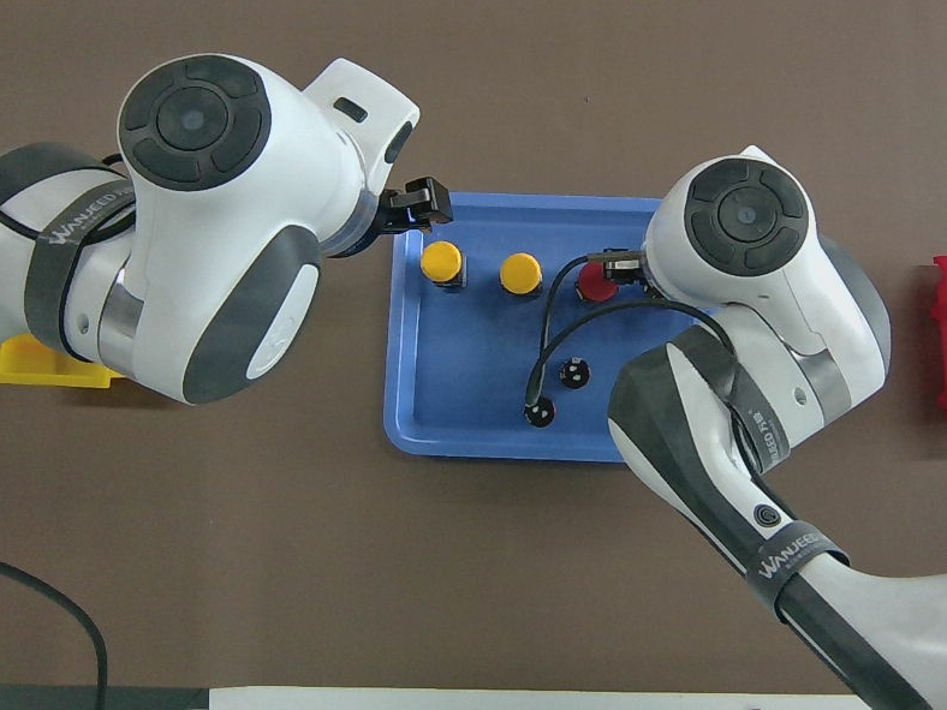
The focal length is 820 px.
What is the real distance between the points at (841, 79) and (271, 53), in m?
0.613
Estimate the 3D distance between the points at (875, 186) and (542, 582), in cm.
53.4
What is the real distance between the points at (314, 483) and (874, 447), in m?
0.572
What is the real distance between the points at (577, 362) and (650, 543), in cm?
19.7
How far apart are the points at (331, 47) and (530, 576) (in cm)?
59.1
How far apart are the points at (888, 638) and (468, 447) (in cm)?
50.1
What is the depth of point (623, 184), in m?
0.869
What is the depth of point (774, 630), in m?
0.816
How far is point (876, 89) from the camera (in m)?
0.881
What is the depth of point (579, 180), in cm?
87.5
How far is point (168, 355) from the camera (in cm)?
40.4
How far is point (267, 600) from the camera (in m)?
0.816
